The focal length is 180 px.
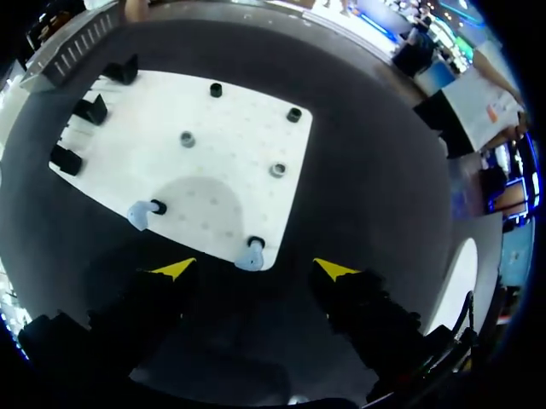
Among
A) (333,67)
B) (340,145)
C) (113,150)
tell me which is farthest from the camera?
(333,67)

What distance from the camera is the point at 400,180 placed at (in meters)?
0.177

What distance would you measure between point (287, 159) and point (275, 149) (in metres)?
0.013

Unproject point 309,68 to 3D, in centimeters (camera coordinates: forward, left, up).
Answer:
(18.5, -6.1, 17.0)

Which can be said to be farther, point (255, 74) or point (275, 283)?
point (255, 74)

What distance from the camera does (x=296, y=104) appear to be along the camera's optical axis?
16.8cm

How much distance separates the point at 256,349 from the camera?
12.1 cm

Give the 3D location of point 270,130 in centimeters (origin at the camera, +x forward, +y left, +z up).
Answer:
(15.2, -0.7, 6.0)

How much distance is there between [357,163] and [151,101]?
0.222m

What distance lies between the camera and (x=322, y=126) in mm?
169

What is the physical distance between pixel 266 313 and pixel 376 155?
0.201 metres

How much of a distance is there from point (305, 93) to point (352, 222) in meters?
0.147

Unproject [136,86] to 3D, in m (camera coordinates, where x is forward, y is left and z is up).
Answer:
(0.137, 0.143, 0.128)

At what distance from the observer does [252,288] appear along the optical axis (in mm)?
131

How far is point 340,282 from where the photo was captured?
78mm

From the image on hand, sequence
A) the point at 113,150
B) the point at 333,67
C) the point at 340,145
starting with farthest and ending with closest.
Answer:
1. the point at 333,67
2. the point at 340,145
3. the point at 113,150

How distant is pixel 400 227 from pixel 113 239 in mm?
297

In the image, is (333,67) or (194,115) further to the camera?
(333,67)

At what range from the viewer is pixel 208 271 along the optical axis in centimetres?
12.8

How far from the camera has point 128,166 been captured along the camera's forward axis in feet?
0.411

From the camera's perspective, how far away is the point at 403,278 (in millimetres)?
155

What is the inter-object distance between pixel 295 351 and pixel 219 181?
17.3 centimetres

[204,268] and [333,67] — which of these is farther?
[333,67]
